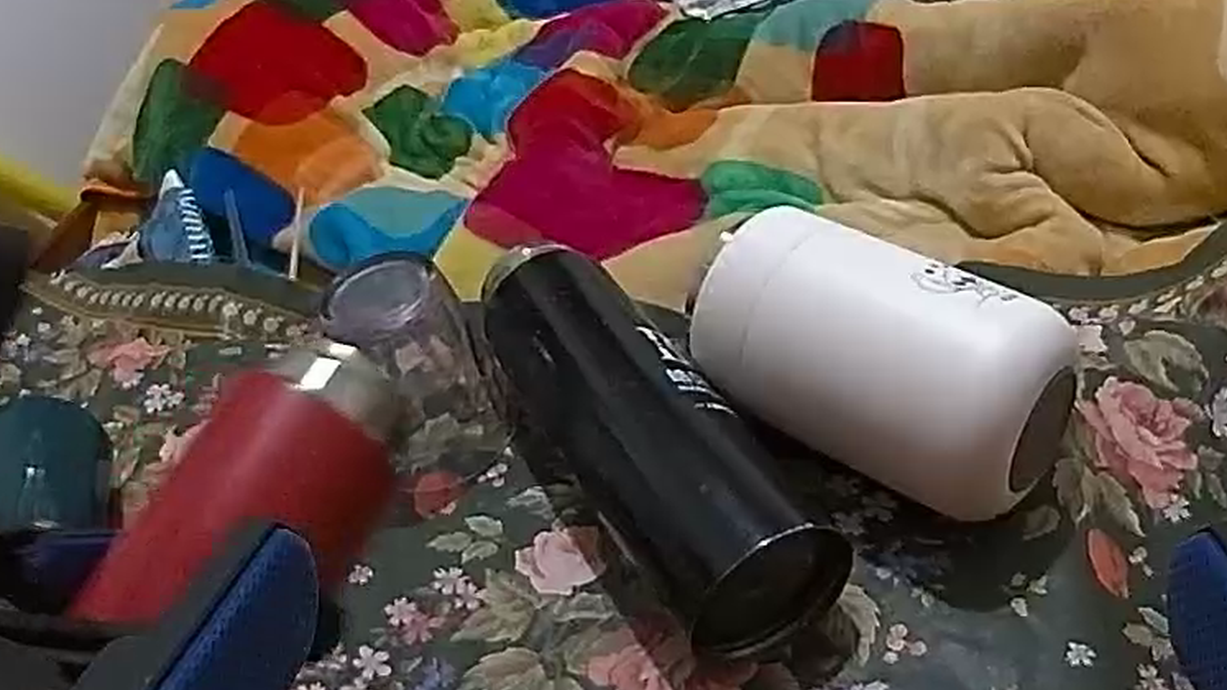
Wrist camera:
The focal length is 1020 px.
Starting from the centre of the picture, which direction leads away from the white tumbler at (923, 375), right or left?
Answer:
left
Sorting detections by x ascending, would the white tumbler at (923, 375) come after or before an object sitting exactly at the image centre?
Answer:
after
